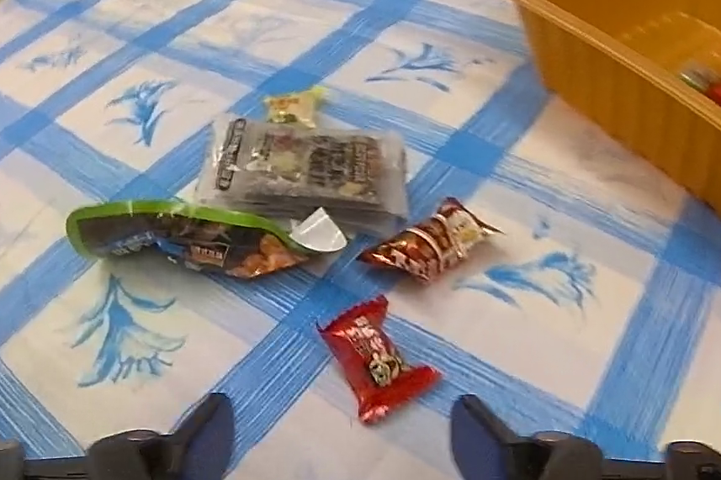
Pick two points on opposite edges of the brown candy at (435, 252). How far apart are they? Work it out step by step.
True size ≈ 2.2 cm
Opposite edges: (416, 223), (446, 270)
Size in pixels = √((446 − 416)² + (270 − 223)²) = 56 px
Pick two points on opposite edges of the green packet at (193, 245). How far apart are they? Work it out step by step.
True size ≈ 2.6 cm
Opposite edges: (190, 268), (200, 205)
Size in pixels = √((200 − 190)² + (268 − 205)²) = 64 px
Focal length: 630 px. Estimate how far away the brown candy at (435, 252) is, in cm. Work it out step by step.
Depth = focal length × true size ÷ size in pixels = 630 × 2.2 ÷ 56 = 24.8 cm
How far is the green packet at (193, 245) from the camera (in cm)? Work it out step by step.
Depth = focal length × true size ÷ size in pixels = 630 × 2.6 ÷ 64 = 25.6 cm
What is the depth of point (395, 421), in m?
0.209
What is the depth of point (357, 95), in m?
0.334
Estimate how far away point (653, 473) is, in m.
0.080
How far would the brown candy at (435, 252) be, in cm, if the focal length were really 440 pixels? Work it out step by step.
Depth = focal length × true size ÷ size in pixels = 440 × 2.2 ÷ 56 = 17.3 cm
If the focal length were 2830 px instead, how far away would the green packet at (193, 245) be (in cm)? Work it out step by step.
Depth = focal length × true size ÷ size in pixels = 2830 × 2.6 ÷ 64 = 115.0 cm
